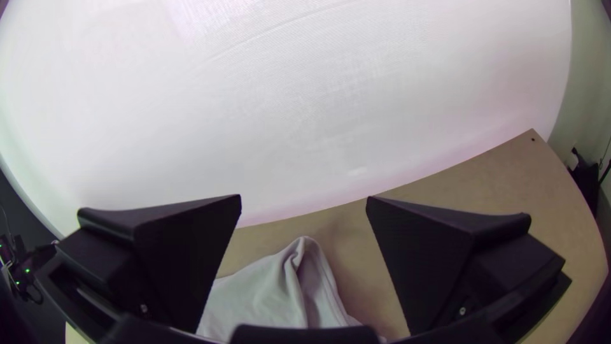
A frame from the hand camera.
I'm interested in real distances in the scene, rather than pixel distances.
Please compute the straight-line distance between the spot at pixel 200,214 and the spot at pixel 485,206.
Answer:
~9.9 in
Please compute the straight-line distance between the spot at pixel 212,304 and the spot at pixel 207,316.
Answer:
~0.8 in
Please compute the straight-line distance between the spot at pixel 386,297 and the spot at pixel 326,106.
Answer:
~7.4 in
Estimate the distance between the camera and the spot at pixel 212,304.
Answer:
~7.6 in
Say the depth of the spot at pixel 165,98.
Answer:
~7.3 in
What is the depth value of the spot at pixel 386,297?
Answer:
~6.0 in
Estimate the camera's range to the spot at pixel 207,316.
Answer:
~7.1 in
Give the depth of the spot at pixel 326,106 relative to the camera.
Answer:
~8.1 in
